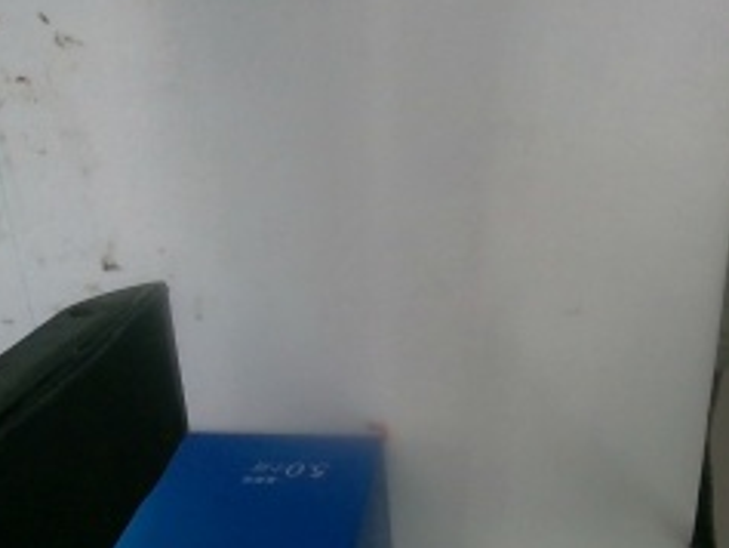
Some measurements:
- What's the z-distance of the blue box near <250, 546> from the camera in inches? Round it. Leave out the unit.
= 9
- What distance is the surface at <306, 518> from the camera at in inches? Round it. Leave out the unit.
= 10
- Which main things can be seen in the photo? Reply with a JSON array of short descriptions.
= ["blue box with printed writing", "black object at the left edge", "pale surface with dark marks"]
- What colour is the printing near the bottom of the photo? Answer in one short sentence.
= The printing is white.
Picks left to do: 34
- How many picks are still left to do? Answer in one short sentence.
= There are 34 picks left to do.
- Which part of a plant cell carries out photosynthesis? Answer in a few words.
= The chloroplast
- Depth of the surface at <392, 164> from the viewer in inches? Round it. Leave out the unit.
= 10
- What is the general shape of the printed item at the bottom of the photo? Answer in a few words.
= Boxy, with straight edges
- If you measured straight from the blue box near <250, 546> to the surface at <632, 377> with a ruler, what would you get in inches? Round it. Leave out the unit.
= 7
